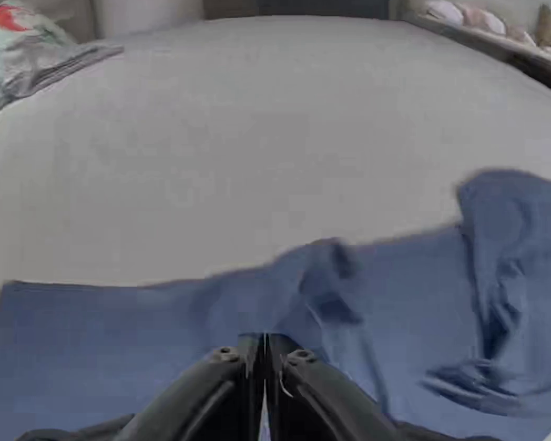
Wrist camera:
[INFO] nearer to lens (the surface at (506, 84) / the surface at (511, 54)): The surface at (506, 84).
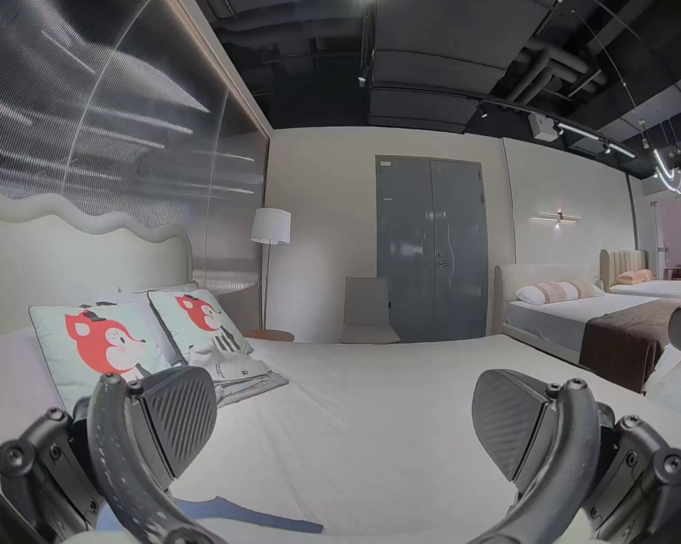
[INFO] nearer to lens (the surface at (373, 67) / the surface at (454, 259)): The surface at (373, 67).
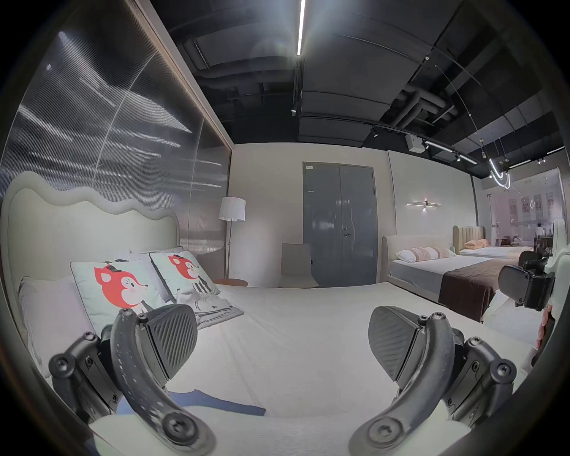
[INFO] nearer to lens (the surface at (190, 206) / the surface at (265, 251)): The surface at (190, 206).
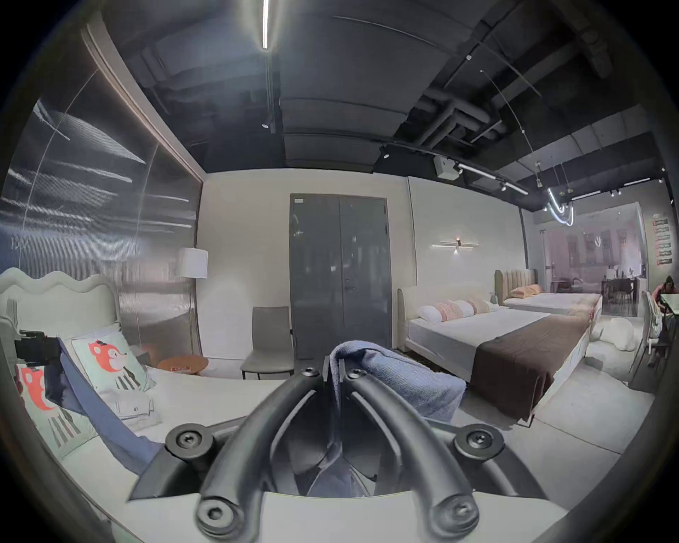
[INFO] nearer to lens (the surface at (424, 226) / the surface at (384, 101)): The surface at (384, 101).
